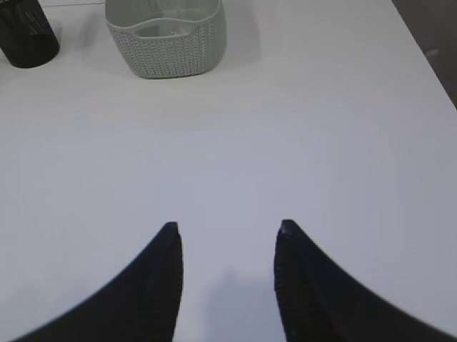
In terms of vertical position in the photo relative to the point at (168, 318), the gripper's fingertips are further up.
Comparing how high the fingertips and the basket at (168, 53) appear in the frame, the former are lower.
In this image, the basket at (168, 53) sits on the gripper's left.
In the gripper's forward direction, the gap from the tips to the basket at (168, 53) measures 15 inches.
